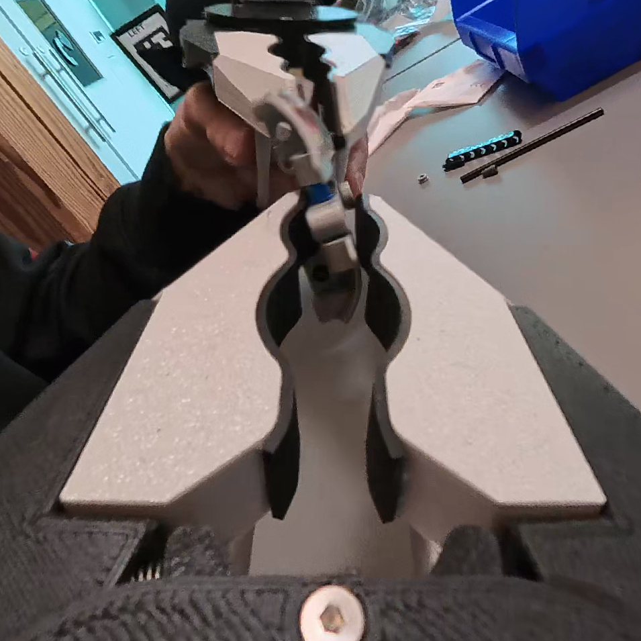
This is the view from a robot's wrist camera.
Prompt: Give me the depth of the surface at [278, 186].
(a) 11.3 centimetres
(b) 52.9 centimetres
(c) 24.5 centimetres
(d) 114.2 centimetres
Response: (c) 24.5 centimetres

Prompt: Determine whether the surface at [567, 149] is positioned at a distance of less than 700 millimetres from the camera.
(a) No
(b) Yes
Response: (b) Yes

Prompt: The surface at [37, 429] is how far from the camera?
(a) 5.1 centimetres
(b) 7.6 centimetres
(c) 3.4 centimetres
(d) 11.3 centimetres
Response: (b) 7.6 centimetres

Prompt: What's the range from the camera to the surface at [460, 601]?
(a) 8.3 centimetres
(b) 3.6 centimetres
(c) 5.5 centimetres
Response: (c) 5.5 centimetres

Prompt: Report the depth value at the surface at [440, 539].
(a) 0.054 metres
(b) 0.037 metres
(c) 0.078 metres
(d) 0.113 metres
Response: (c) 0.078 metres

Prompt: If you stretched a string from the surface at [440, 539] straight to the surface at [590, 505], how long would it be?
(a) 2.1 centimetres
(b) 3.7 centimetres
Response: (a) 2.1 centimetres

